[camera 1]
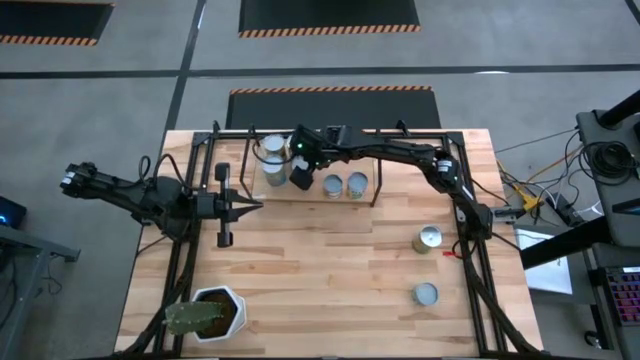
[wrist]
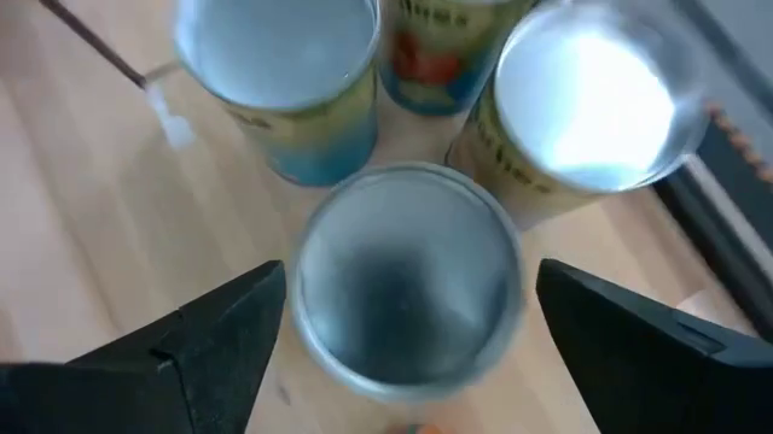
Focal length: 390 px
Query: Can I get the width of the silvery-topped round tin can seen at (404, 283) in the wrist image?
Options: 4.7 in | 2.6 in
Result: 2.6 in
